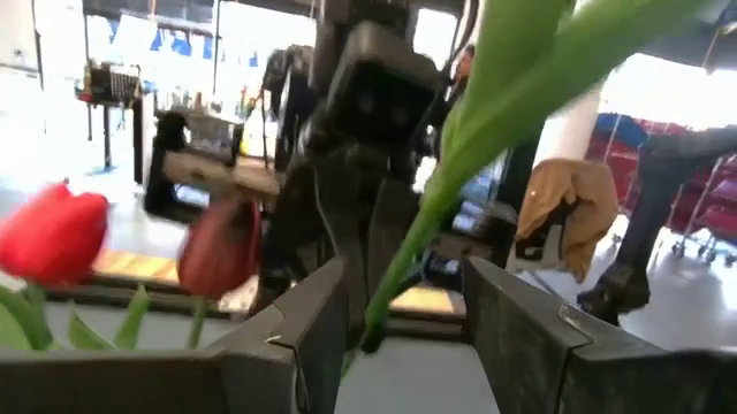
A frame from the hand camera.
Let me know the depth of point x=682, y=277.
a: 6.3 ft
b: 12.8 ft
b
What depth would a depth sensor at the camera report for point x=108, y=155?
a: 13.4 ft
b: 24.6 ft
a
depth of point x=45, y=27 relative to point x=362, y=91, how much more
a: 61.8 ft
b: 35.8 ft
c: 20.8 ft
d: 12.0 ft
d
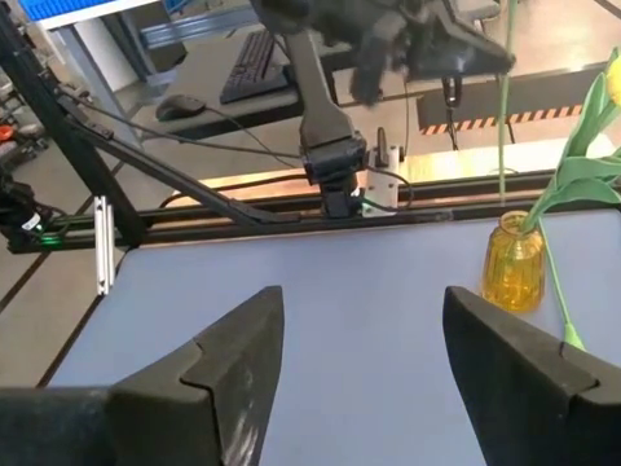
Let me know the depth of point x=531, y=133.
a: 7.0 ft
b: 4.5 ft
a
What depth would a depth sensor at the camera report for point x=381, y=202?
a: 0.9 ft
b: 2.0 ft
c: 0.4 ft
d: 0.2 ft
b
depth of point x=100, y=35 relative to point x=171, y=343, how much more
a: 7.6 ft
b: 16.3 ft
a
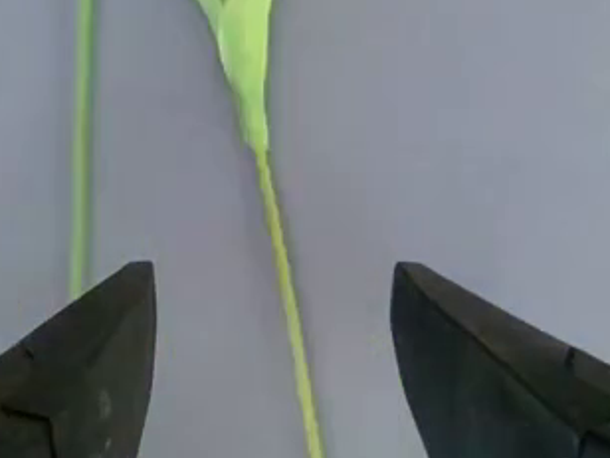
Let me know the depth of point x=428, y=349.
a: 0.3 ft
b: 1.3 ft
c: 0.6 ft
a
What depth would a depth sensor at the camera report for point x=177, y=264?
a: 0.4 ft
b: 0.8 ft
b
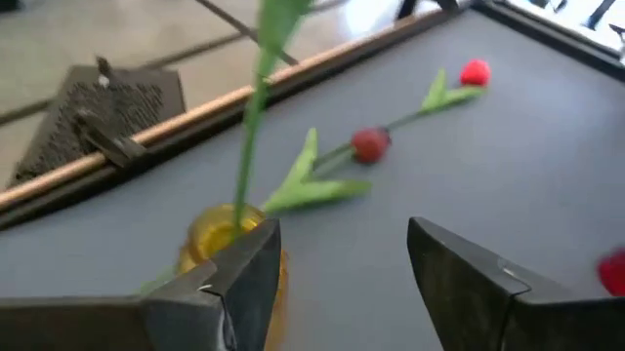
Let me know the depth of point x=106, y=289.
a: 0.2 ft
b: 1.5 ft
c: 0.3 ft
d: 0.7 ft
d
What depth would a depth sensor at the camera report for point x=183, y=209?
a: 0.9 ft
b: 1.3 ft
a
